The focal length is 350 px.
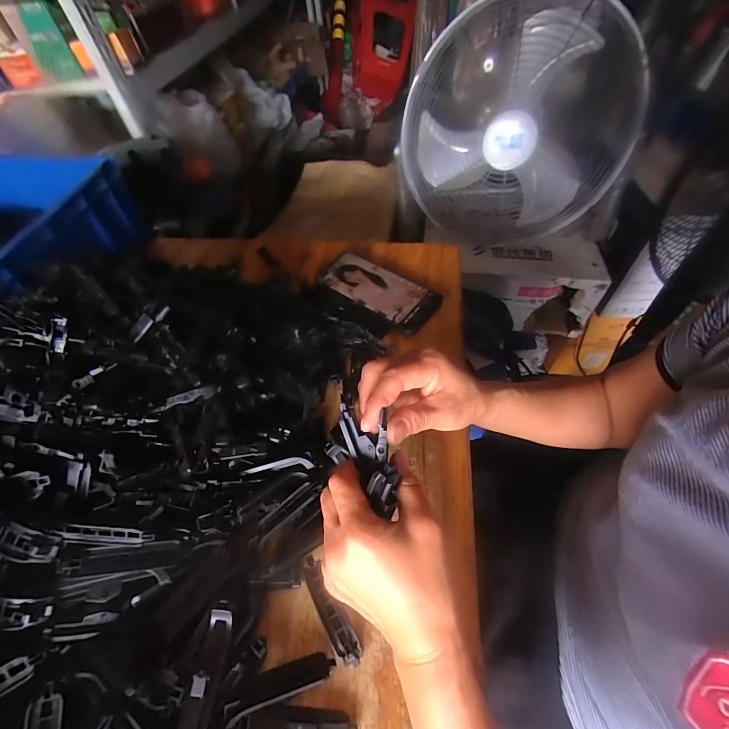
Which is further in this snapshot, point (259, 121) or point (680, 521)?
point (259, 121)

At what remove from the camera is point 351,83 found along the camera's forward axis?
7.643 ft

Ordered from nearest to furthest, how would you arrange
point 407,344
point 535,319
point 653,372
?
1. point 653,372
2. point 407,344
3. point 535,319

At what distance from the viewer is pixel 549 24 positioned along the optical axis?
1.847 ft

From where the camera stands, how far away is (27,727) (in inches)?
8.07

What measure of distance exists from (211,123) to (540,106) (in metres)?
1.08

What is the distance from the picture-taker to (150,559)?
25.1 cm

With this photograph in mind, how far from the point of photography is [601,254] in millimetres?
831

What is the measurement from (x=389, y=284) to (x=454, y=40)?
1.480 ft

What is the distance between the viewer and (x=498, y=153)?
27.06 inches

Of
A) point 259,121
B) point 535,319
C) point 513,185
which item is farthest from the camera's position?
point 259,121

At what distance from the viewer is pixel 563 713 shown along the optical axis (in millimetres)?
330

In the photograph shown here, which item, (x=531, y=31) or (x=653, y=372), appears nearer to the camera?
(x=653, y=372)

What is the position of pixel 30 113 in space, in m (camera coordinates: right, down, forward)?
(-0.849, -0.638, 0.900)

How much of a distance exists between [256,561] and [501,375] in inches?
23.44

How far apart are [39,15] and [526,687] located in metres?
1.59

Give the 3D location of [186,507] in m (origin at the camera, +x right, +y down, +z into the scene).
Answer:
(-0.141, 0.113, 0.279)

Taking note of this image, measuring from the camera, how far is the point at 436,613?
0.663ft

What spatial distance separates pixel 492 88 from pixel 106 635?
3.019ft

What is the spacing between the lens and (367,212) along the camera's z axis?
1097mm

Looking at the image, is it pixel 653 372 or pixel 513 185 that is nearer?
pixel 653 372

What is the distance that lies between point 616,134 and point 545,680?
840mm

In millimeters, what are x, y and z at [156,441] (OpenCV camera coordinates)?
(-164, 61, 279)
